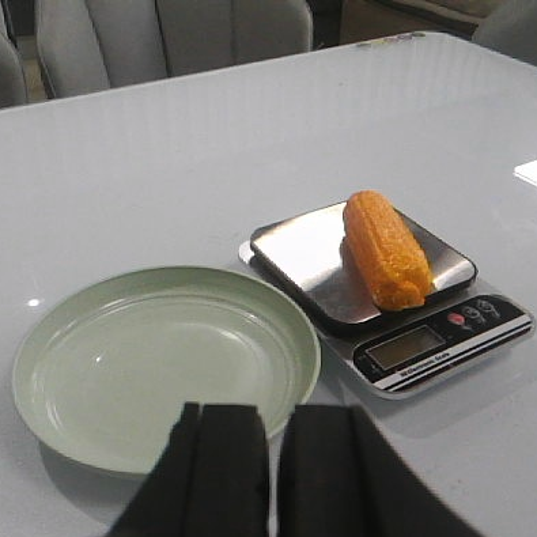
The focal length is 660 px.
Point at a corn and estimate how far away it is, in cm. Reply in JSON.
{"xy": [389, 257], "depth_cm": 44.7}
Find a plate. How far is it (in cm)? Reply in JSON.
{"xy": [144, 343], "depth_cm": 47.5}
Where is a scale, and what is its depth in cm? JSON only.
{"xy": [401, 352], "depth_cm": 44.9}
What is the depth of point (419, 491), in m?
0.086
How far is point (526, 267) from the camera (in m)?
0.574
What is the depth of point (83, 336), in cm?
47.1
